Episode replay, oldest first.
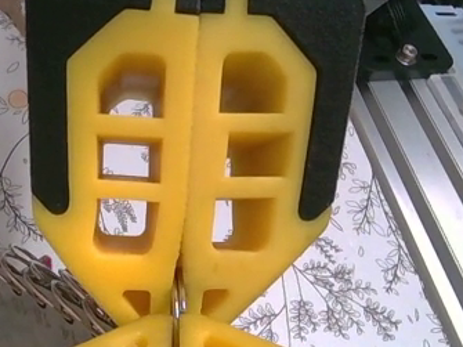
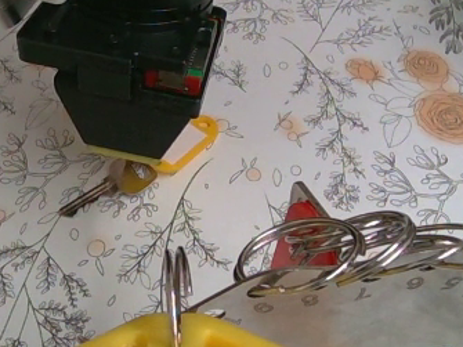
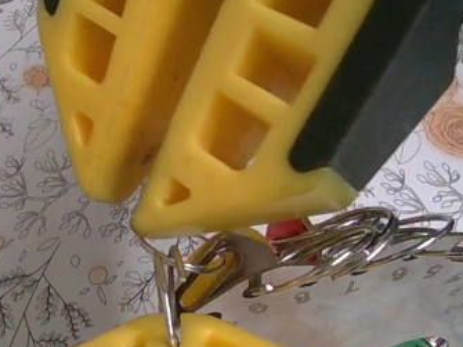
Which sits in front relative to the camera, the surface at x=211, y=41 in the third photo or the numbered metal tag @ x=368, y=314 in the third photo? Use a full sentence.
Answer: Of the surface at x=211, y=41 in the third photo and the numbered metal tag @ x=368, y=314 in the third photo, the camera is closer to the surface at x=211, y=41 in the third photo.
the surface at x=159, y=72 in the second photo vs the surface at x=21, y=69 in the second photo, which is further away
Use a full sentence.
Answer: Between the surface at x=21, y=69 in the second photo and the surface at x=159, y=72 in the second photo, the one that lies farther from the camera is the surface at x=21, y=69 in the second photo.
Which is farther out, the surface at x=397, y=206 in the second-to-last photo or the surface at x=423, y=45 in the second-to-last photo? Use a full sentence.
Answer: Seen from the camera, of the surface at x=397, y=206 in the second-to-last photo and the surface at x=423, y=45 in the second-to-last photo the further one is the surface at x=423, y=45 in the second-to-last photo.
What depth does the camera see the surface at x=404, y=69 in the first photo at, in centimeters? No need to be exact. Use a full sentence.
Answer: The camera's distance to the surface at x=404, y=69 in the first photo comes out to 35 centimetres.
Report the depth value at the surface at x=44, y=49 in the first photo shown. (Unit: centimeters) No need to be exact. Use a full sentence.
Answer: Measured from the camera, the surface at x=44, y=49 in the first photo shown is 8 centimetres away.
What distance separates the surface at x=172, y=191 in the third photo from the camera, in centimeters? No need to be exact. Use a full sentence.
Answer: By my estimate, the surface at x=172, y=191 in the third photo is 9 centimetres from the camera.
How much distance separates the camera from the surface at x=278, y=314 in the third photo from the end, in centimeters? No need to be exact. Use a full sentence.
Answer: The camera's distance to the surface at x=278, y=314 in the third photo from the end comes out to 25 centimetres.
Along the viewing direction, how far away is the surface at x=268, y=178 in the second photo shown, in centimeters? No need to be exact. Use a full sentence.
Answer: The z-distance from the camera to the surface at x=268, y=178 in the second photo shown is 29 centimetres.
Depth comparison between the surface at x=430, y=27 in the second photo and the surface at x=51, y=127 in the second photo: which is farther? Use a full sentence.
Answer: Comparing the surface at x=430, y=27 in the second photo with the surface at x=51, y=127 in the second photo, the object at greater depth is the surface at x=430, y=27 in the second photo.
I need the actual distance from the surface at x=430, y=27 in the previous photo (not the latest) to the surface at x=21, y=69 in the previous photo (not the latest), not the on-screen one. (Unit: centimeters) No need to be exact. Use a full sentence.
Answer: The direct distance between the surface at x=430, y=27 in the previous photo (not the latest) and the surface at x=21, y=69 in the previous photo (not the latest) works out to 27 centimetres.
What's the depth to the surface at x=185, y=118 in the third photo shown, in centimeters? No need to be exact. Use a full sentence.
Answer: Seen from the camera, the surface at x=185, y=118 in the third photo shown lies at a depth of 8 centimetres.
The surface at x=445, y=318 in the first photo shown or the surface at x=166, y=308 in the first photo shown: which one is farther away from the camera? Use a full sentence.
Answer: Between the surface at x=166, y=308 in the first photo shown and the surface at x=445, y=318 in the first photo shown, the one that lies farther from the camera is the surface at x=445, y=318 in the first photo shown.
